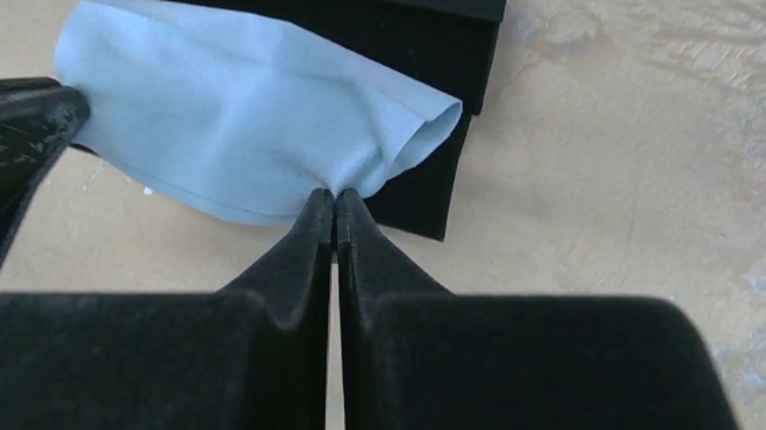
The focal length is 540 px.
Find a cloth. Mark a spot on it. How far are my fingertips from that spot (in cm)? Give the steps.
Where the fingertips would meet: pixel (335, 200), depth ≈ 15.0 cm
Cloth: pixel (236, 112), depth ≈ 16.7 cm
Forward = object depth - fingertip depth = 16.7 - 15.0 = 1.7 cm
Right of the fingertips ≈ -3.1 cm
Down from the fingertips ≈ -2.6 cm
Straight-line distance = sqrt(forward^2 + right^2 + down^2) = sqrt(1.7^2 + (-3.1)^2 + (-2.6)^2) = 4.4 cm
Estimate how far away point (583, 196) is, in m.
0.226
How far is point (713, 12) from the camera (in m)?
0.213
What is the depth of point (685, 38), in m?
0.215
